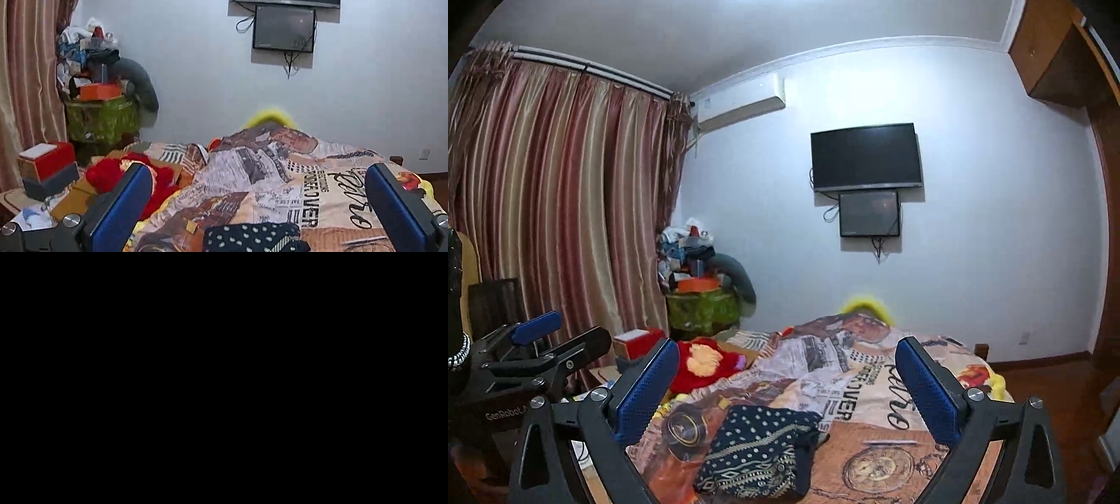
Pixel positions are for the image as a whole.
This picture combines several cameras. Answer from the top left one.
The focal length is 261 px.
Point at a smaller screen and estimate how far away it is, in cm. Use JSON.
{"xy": [284, 28], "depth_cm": 165.0}
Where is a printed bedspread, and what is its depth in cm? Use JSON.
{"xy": [342, 200], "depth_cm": 63.4}
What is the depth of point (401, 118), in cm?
175.0
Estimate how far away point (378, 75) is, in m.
1.72
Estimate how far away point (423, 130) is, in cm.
174.8
